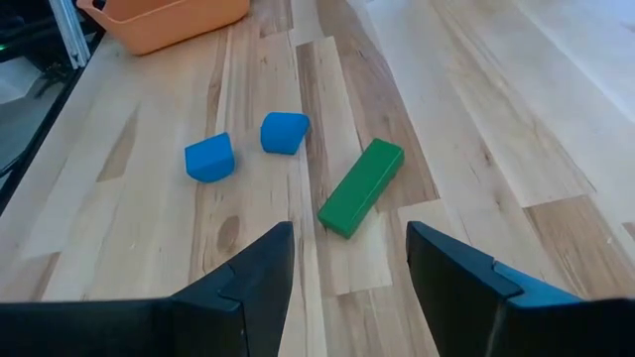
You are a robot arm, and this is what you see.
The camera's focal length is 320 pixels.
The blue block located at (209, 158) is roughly 1.6 inches across.
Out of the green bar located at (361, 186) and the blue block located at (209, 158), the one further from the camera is the blue block.
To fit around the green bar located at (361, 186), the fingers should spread 1.1 inches.
